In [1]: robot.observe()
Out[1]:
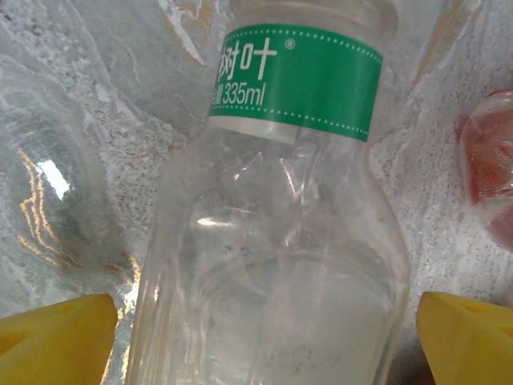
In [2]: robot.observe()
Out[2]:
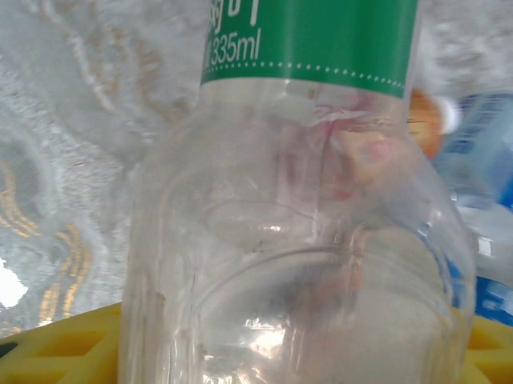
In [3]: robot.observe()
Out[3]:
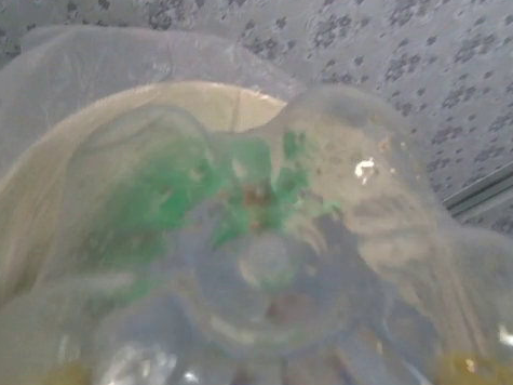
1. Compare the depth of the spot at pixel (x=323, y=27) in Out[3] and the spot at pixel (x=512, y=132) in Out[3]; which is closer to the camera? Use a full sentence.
Weighing the spot at pixel (x=323, y=27) in Out[3] against the spot at pixel (x=512, y=132) in Out[3] for camera distance, the nearer is the spot at pixel (x=323, y=27) in Out[3].
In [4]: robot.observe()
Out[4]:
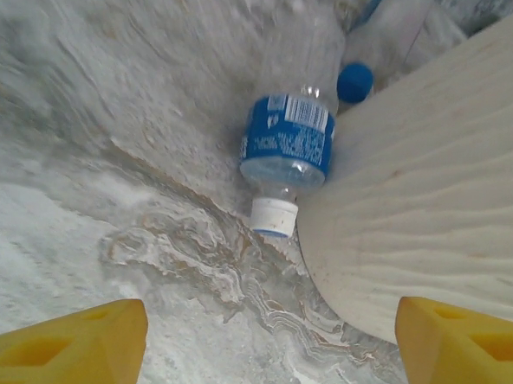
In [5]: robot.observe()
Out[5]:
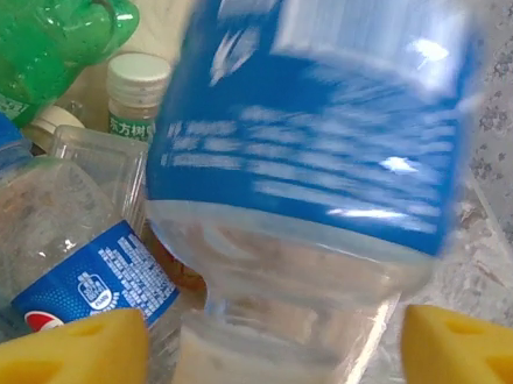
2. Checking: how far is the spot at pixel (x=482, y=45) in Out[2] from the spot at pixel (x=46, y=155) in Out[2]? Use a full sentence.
Taking depth into account, the spot at pixel (x=482, y=45) in Out[2] and the spot at pixel (x=46, y=155) in Out[2] are 366 mm apart.
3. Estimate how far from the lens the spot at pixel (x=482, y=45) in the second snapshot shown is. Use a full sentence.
The spot at pixel (x=482, y=45) in the second snapshot shown appears at a camera distance of 293 mm.
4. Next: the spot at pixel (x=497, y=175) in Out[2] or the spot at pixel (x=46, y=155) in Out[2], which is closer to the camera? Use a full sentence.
Comparing how far the spot at pixel (x=497, y=175) in Out[2] and the spot at pixel (x=46, y=155) in Out[2] are from the camera, the nearer is the spot at pixel (x=46, y=155) in Out[2].
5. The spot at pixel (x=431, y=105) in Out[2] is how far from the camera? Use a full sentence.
Seen from the camera, the spot at pixel (x=431, y=105) in Out[2] lies at a depth of 197 mm.
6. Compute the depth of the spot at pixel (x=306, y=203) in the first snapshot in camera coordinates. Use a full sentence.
Relative to the camera, the spot at pixel (x=306, y=203) in the first snapshot sits at a depth of 117 mm.
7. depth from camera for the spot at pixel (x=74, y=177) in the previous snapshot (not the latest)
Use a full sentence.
The distance from the camera to the spot at pixel (x=74, y=177) in the previous snapshot (not the latest) is 206 mm.
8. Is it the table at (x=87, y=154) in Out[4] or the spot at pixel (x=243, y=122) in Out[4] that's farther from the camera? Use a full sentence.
Between the table at (x=87, y=154) in Out[4] and the spot at pixel (x=243, y=122) in Out[4], the one lying at greater depth is the spot at pixel (x=243, y=122) in Out[4].
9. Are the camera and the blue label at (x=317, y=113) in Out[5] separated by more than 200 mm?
no
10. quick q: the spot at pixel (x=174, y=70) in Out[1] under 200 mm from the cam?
yes
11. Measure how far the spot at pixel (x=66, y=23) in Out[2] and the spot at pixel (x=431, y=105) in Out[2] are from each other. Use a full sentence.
distance from the spot at pixel (x=66, y=23) in Out[2] to the spot at pixel (x=431, y=105) in Out[2] is roughly 214 mm
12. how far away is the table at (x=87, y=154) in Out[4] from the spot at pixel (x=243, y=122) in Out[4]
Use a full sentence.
In the real scene, the spot at pixel (x=243, y=122) in Out[4] and the table at (x=87, y=154) in Out[4] are separated by 115 mm, point to point.
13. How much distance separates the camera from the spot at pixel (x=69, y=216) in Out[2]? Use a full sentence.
Looking through the camera, the spot at pixel (x=69, y=216) in Out[2] is about 168 mm away.
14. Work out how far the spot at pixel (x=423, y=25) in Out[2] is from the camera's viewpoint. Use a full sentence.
The depth of the spot at pixel (x=423, y=25) in Out[2] is 260 mm.
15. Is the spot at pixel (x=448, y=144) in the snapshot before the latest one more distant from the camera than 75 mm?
yes
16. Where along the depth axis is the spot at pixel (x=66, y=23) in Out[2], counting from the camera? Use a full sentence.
From the lens, the spot at pixel (x=66, y=23) in Out[2] is about 160 mm away.
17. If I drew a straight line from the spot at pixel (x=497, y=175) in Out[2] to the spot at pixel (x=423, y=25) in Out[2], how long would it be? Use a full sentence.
In the real scene, the spot at pixel (x=497, y=175) in Out[2] and the spot at pixel (x=423, y=25) in Out[2] are separated by 137 mm, point to point.
